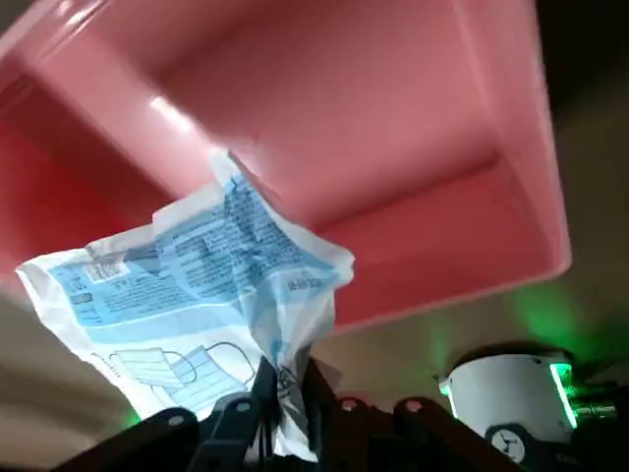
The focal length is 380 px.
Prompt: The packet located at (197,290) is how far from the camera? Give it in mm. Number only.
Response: 138

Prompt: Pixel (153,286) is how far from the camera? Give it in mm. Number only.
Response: 146

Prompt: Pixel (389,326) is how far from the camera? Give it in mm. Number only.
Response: 485

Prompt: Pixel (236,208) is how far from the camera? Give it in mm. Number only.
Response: 125

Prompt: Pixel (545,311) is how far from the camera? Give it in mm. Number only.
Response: 440

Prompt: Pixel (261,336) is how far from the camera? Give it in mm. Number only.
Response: 127

